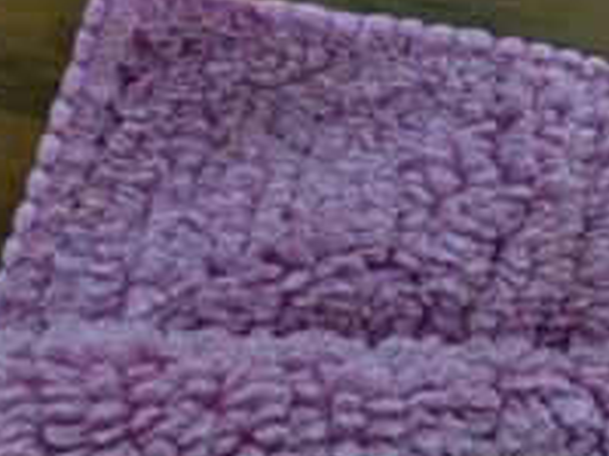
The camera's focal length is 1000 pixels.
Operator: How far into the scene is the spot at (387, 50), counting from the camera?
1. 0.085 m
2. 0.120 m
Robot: 1
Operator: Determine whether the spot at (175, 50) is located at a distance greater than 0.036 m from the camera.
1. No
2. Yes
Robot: 2
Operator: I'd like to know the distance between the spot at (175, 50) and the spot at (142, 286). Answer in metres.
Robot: 0.019 m.
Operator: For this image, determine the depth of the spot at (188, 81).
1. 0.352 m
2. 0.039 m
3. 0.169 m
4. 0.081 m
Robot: 4
